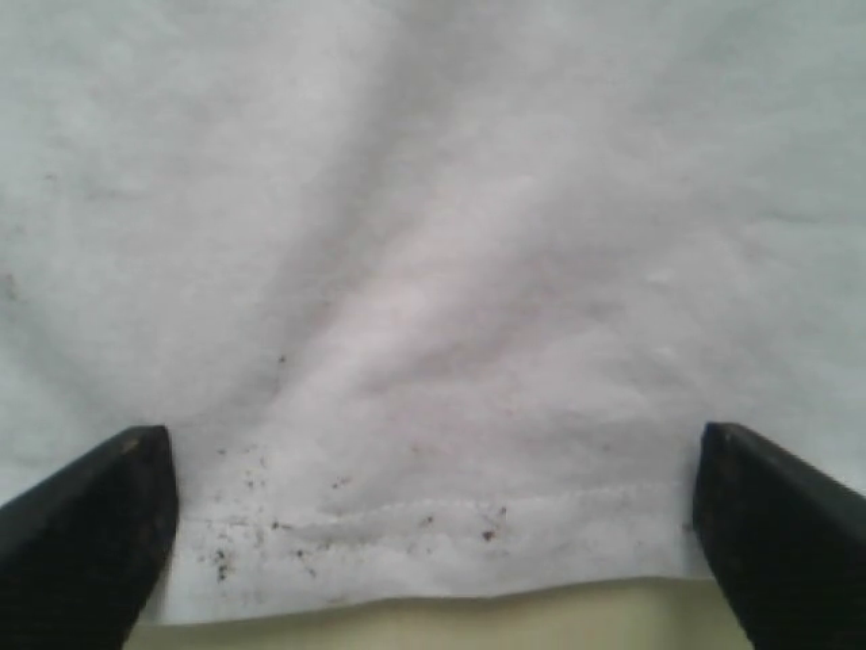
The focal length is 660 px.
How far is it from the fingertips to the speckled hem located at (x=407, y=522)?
10 mm
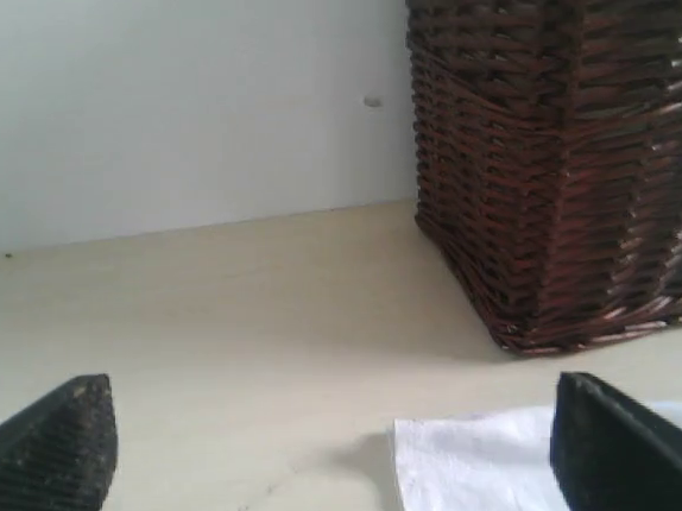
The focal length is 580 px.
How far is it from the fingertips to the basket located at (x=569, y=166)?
292 mm
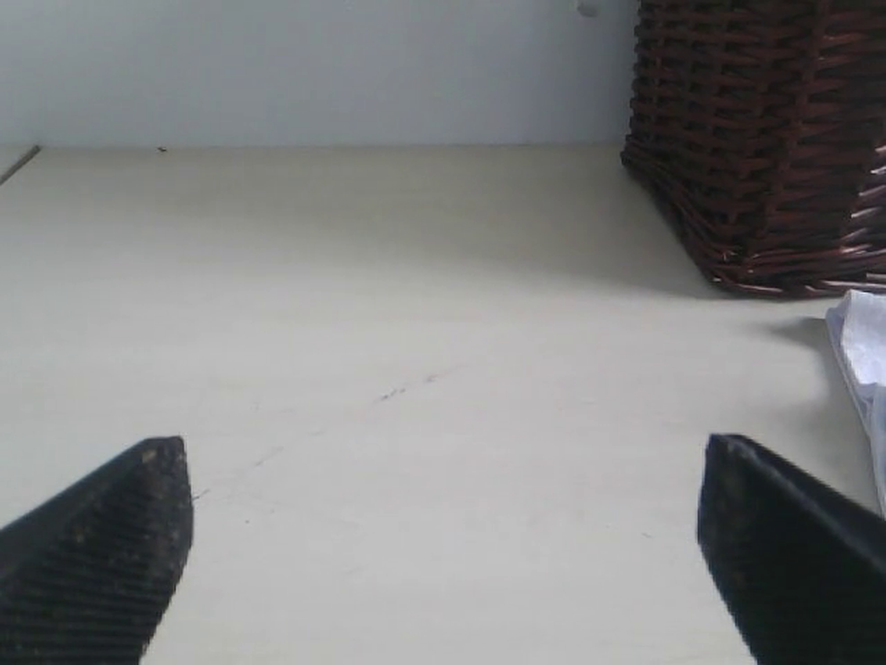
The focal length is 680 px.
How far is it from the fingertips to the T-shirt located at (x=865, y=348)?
375 mm
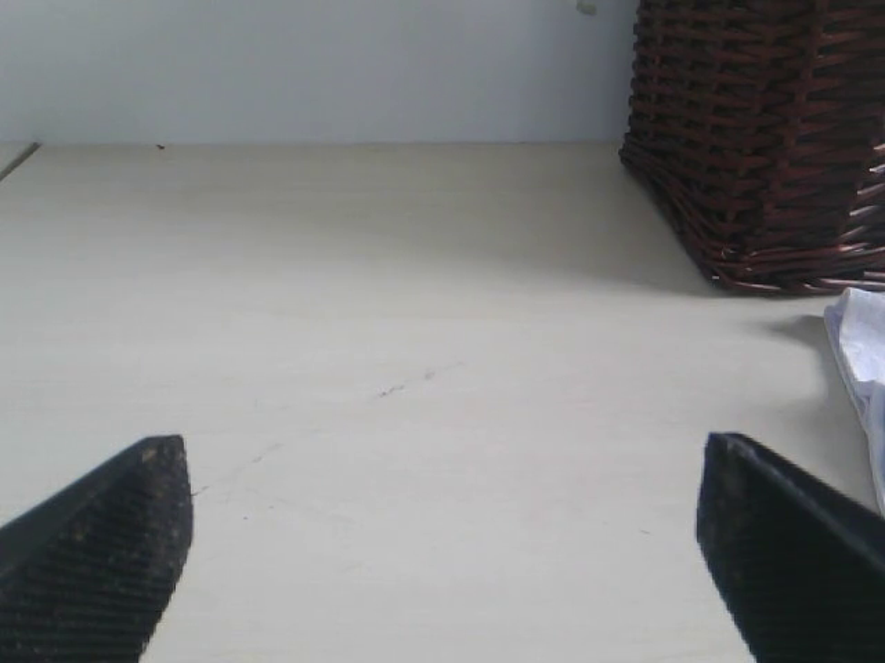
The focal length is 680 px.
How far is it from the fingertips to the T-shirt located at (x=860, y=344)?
383 mm
